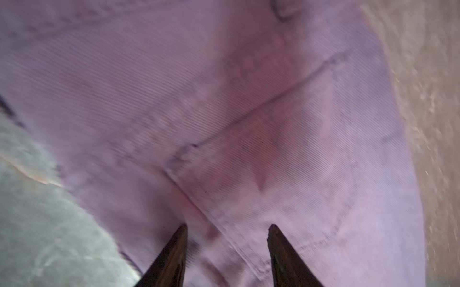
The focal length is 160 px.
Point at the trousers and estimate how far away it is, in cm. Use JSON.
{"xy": [223, 111], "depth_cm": 11.0}
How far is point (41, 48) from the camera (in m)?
0.07
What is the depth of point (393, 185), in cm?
18.0
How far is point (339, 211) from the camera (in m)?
0.16
